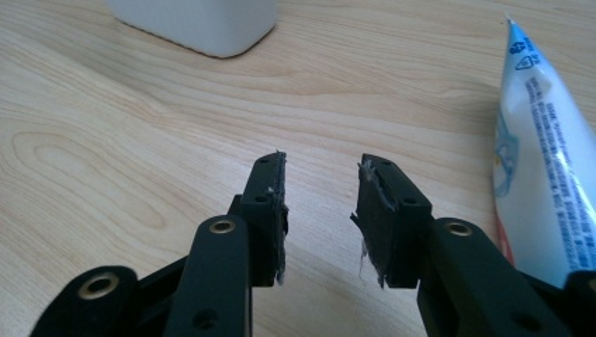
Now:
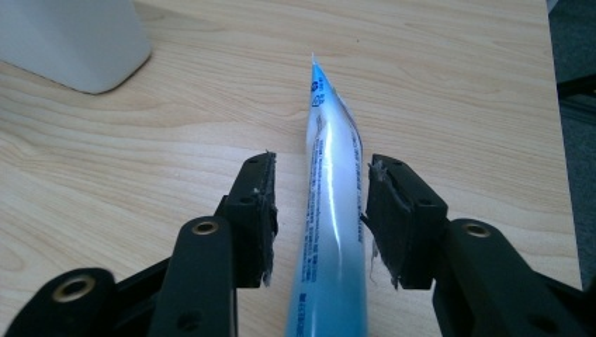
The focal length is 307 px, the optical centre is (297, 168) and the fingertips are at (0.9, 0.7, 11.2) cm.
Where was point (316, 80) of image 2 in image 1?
[520, 41]
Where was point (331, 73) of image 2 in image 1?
[478, 54]
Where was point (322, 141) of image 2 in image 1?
[551, 104]
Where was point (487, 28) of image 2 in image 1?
out of view
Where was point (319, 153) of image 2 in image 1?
[553, 118]
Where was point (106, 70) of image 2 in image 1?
[239, 33]
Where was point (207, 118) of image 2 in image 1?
[347, 89]
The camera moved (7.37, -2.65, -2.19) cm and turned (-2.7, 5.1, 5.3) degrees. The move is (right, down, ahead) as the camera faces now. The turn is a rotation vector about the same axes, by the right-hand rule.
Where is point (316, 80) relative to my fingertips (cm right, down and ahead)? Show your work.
Match in image 1: (520, 41)
Lens distortion: small
Corrected for the turn = (520, 41) rotated by (2.7, -5.1, -5.3) degrees = (472, 13)
Parallax in x = 472 - 316 = 156 px
Pixels from centre = 472 - 297 = 175 px
Depth = (focal length * move right - pixels from centre * move ahead) / parallax = (307 * 7.37 - 175 * (-2.19)) / 156 = (2262.59 - (-383.25)) / 156 = 2645.84 / 156 = 17.0 cm
Right of the camera = (x - centre x) * depth / focal length = (316 - 297) * 17.0 / 307 = 1.1 cm
Down from the camera = (y - centre y) * depth / focal length = (80 - 168) * 17.0 / 307 = -4.9 cm
Offset = (right, down, depth) - fingertips = (1.1, -4.9, 17.0) - (0.9, 0.7, 11.2) = (0.2, -5.6, 5.8) cm
If I closed now, would that point be between the fingertips? no
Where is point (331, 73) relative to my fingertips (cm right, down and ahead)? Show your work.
Match in image 1: (478, 54)
Lens distortion: small
Corrected for the turn = (478, 54) rotated by (2.7, -5.1, -5.3) degrees = (435, 28)
Parallax in x = 435 - 331 = 104 px
Pixels from centre = 435 - 297 = 138 px
Depth = (focal length * move right - pixels from centre * move ahead) / parallax = (307 * 7.37 - 138 * (-2.19)) / 104 = (2262.59 - (-302.22)) / 104 = 2564.81 / 104 = 24.7 cm
Right of the camera = (x - centre x) * depth / focal length = (331 - 297) * 24.7 / 307 = 2.7 cm
Down from the camera = (y - centre y) * depth / focal length = (73 - 168) * 24.7 / 307 = -7.6 cm
Offset = (right, down, depth) - fingertips = (2.7, -7.6, 24.7) - (0.9, 0.7, 11.2) = (1.8, -8.3, 13.5) cm
If I closed now, would that point be between the fingertips? no
